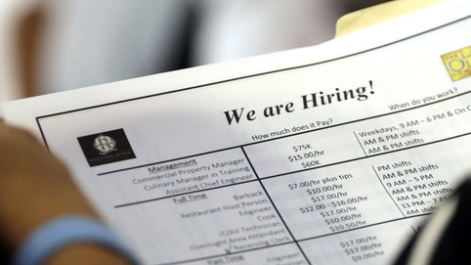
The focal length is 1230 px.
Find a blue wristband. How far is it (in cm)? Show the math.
Location: (63, 240)
Endpoints: (14, 254), (116, 236)
Apparent span = √((116 - 14)² + (254 - 236)²) = 104 px
Real span ≈ 5.3 cm
Depth = focal length · real span / apparent span = 1230 · 5.3 / 104 = 62.7 cm
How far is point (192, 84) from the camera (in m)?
0.843
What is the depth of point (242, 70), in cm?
84.2
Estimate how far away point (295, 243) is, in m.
0.788
